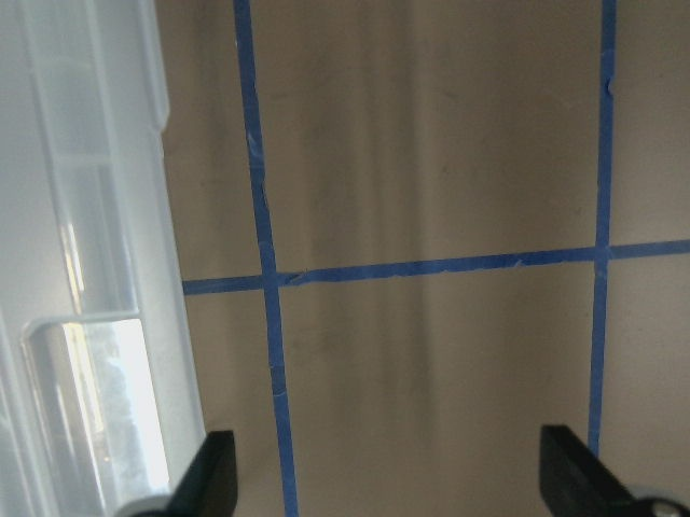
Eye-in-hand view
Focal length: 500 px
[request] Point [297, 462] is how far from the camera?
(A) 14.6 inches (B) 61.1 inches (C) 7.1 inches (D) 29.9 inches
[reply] (A)
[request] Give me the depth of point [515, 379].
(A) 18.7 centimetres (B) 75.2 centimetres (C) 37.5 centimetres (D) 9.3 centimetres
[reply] (C)
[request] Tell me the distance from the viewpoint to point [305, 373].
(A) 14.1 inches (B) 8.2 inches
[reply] (A)
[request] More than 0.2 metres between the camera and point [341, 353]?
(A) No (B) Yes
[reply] (B)
